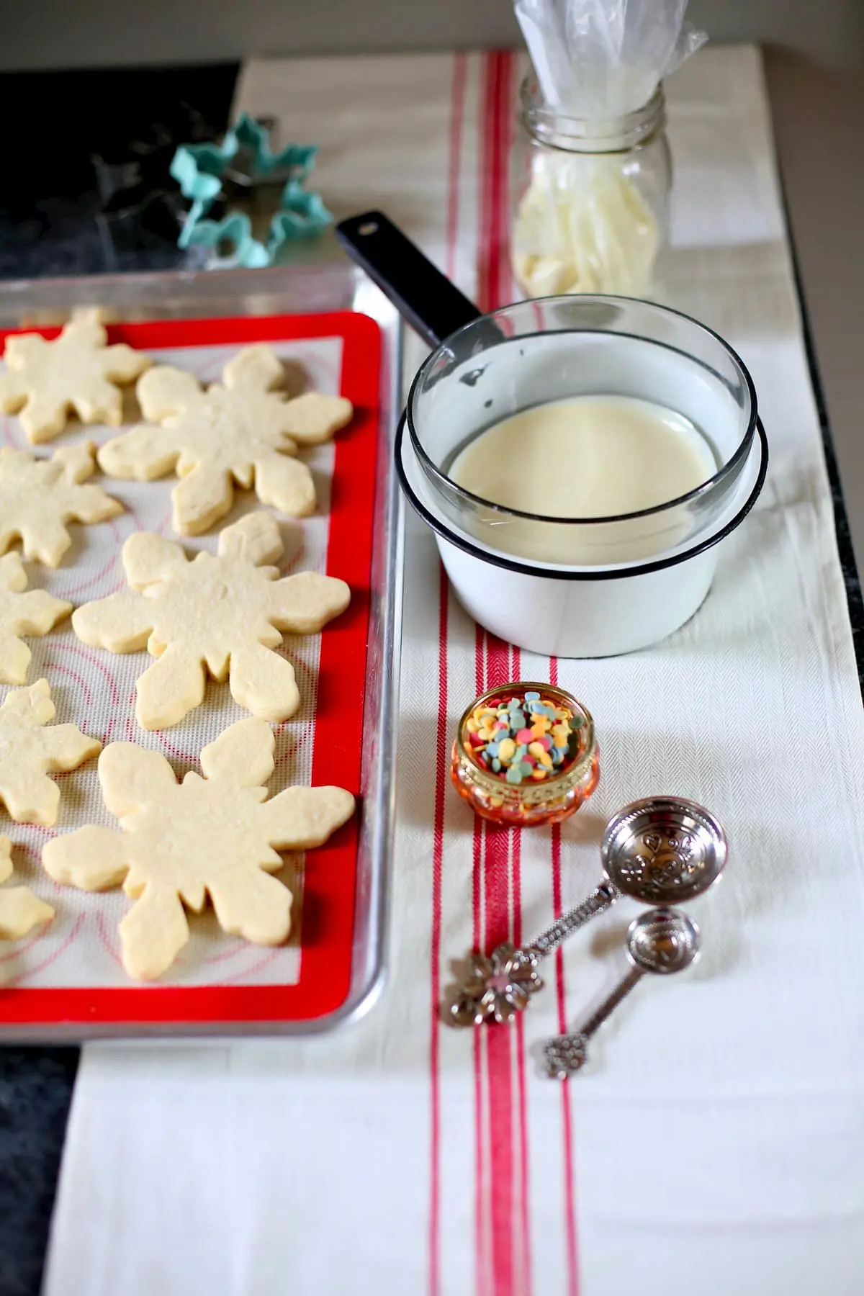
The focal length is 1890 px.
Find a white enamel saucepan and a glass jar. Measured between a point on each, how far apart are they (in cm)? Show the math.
White enamel saucepan: pixel (531, 375), depth ≈ 82.0 cm
Glass jar: pixel (591, 199), depth ≈ 86.0 cm
Difference across the image ≈ 9.1 cm
Depth difference = 86.0 - 82.0 = 4.0 cm
Distance = sqrt(difference across the image^2 + depth difference^2) = sqrt(9.1^2 + 4.0^2) = 9.9 cm
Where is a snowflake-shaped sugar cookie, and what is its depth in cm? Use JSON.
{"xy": [197, 844], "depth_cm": 71.9}
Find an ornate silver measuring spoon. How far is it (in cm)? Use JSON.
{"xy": [632, 870], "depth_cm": 71.1}
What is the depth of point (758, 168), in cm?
100.2
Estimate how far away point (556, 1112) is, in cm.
66.9
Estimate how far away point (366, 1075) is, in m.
0.679
